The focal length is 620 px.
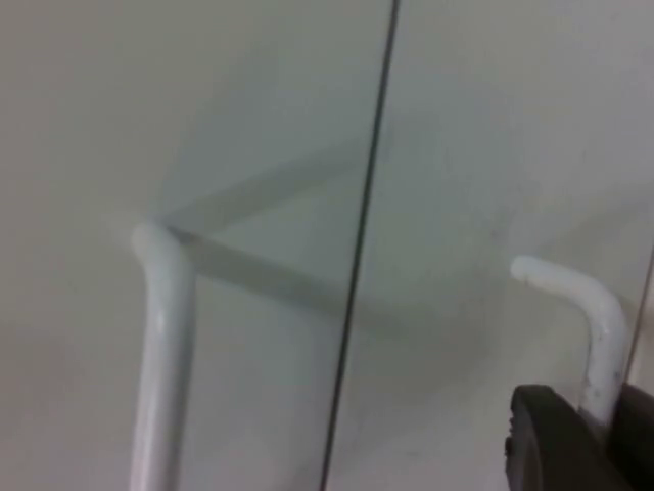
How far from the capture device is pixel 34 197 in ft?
0.33

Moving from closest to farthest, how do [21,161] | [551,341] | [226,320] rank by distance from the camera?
[21,161] < [226,320] < [551,341]

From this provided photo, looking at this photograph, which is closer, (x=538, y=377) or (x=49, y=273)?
(x=49, y=273)

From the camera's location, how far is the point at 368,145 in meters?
0.13

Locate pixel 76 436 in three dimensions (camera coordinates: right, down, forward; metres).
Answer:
(-0.044, 0.031, 0.109)

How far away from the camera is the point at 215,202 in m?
0.11

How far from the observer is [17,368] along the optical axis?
103mm

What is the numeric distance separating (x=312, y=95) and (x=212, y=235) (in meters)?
0.03

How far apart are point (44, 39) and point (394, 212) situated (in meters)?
0.07

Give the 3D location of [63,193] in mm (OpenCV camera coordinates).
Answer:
(-43, -10, 101)

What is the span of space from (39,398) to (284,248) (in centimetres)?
4.9

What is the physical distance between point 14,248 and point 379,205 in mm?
68

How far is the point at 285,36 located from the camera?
11.2cm

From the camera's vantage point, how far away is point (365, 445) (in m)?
0.14

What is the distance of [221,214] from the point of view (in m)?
0.11

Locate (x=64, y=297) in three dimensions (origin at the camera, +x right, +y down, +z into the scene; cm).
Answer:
(-4.4, 0.7, 10.4)

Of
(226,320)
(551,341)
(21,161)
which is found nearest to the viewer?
(21,161)

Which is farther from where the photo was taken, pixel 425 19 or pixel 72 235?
pixel 425 19

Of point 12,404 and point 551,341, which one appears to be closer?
point 12,404

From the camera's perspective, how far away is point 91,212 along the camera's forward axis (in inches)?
4.08

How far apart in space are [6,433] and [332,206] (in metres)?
0.07

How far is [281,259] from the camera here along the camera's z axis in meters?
0.12

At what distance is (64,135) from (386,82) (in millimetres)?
61
